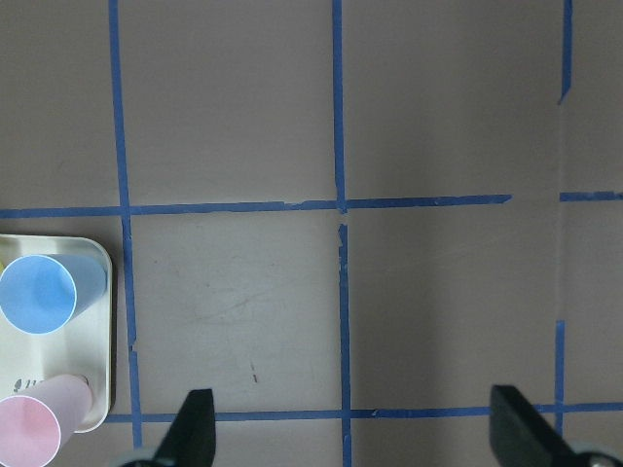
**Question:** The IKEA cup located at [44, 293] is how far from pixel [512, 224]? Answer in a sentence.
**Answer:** Measured in 3D, the distance from pixel [512, 224] to the IKEA cup located at [44, 293] is 0.509 m.

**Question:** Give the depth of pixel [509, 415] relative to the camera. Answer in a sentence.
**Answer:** In camera coordinates, pixel [509, 415] has a depth of 0.130 m.

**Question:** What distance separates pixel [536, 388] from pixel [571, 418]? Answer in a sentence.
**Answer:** The segment joining pixel [536, 388] and pixel [571, 418] has a length of 0.054 m.

